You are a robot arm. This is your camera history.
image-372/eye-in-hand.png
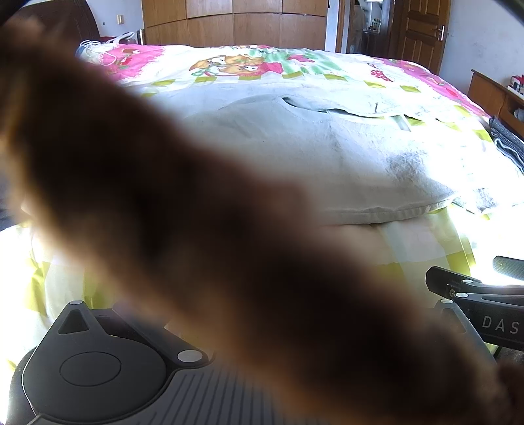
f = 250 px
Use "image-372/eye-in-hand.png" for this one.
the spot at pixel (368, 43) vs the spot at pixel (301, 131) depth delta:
2.841 m
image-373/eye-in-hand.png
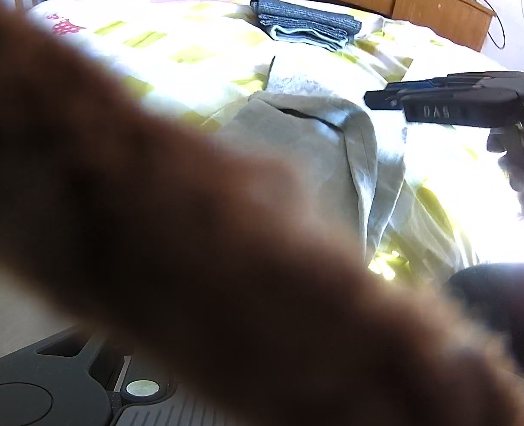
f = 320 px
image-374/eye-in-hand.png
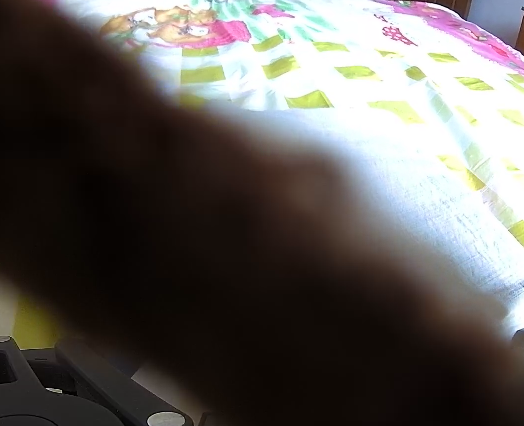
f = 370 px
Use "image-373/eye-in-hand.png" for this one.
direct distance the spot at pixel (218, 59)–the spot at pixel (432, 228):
0.317 m
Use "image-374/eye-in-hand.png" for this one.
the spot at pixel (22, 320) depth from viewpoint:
0.174 m
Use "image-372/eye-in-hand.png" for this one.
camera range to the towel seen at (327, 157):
0.253 m
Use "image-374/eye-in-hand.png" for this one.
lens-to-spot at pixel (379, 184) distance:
0.247 m
